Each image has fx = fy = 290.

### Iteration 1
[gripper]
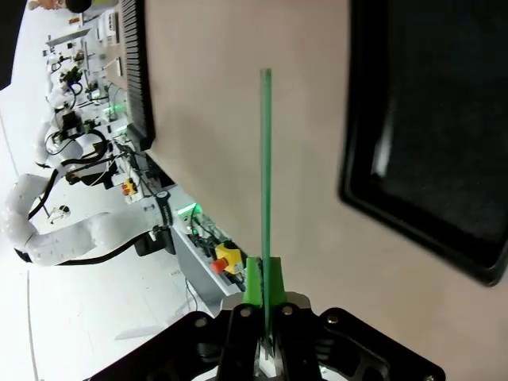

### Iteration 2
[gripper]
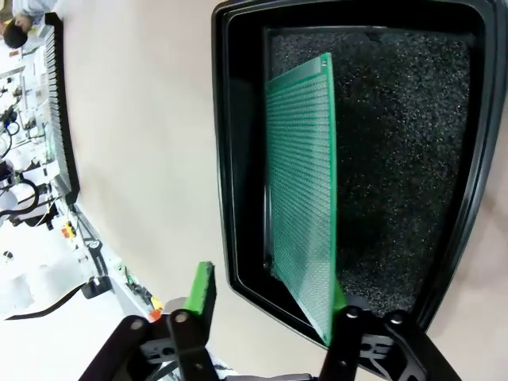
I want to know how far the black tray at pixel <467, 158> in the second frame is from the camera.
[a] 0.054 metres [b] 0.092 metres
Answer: b
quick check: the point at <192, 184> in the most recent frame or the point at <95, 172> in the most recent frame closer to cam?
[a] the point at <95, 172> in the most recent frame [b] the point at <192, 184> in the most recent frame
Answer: b
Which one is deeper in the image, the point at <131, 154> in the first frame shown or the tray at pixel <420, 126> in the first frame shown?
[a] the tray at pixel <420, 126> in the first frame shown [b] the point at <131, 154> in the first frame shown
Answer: b
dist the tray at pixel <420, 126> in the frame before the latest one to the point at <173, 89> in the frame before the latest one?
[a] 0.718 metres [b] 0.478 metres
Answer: b
